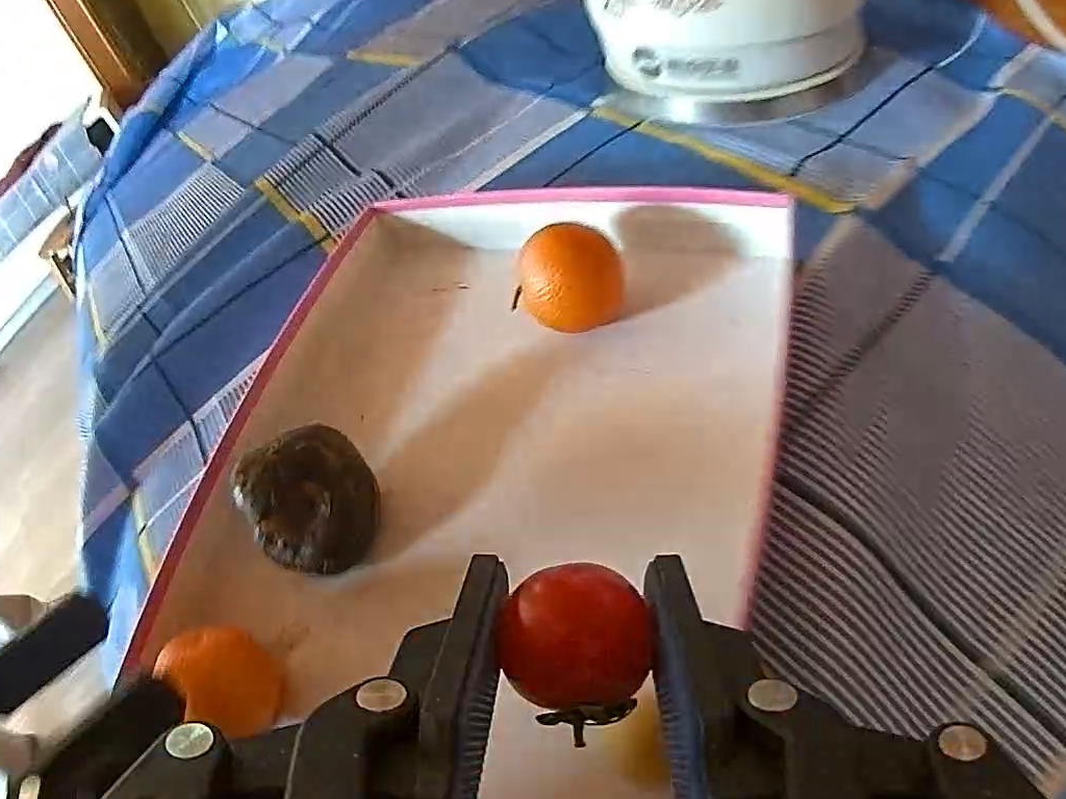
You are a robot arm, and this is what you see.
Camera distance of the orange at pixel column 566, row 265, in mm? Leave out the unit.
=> 210
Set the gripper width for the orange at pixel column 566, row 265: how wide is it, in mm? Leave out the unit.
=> 35
